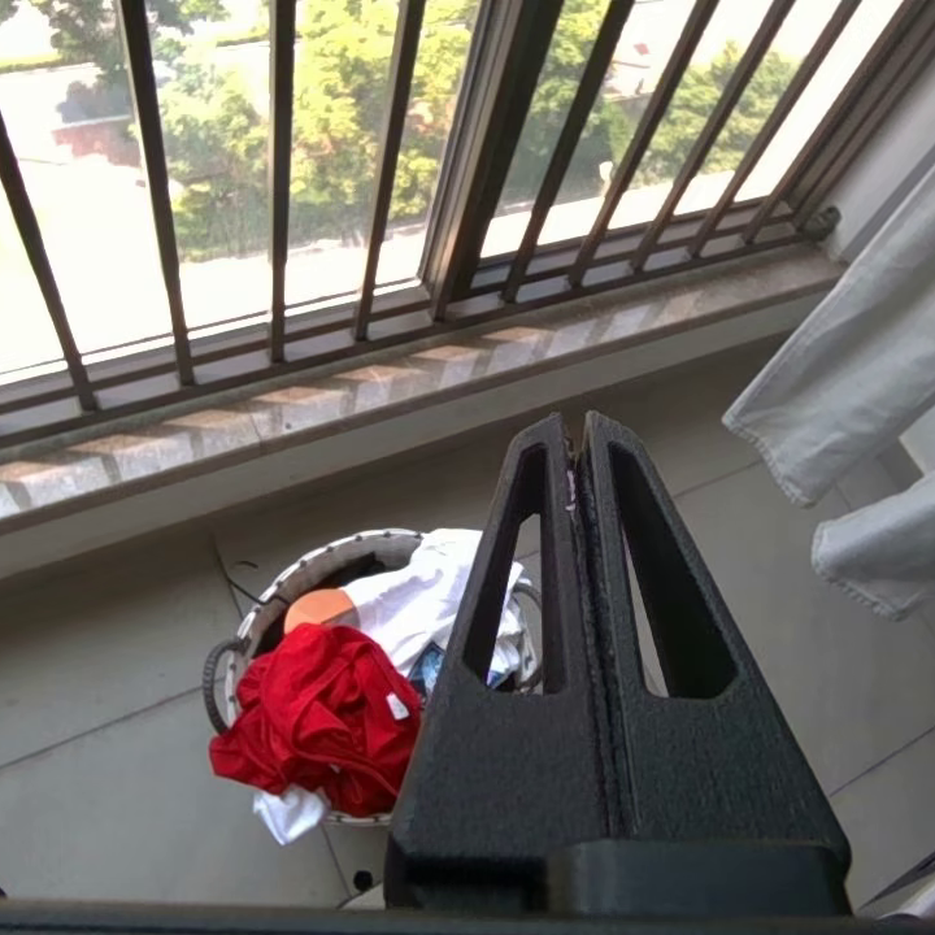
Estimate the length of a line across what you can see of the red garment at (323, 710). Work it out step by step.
True size ≈ 18.5 cm
Endpoints: (299, 784), (351, 627)
Apparent size = sqrt((351 - 299)^2 + (784 - 627)^2) = 165 px
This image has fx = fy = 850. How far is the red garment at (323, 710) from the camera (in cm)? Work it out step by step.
Distance = focal length * true size / apparent size = 850 * 18.5 / 165 = 95.3 cm
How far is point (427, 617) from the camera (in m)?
1.10
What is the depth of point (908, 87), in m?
1.48
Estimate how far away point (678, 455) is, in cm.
174.8
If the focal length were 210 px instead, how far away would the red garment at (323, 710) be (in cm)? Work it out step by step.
Distance = focal length * true size / apparent size = 210 * 18.5 / 165 = 23.5 cm
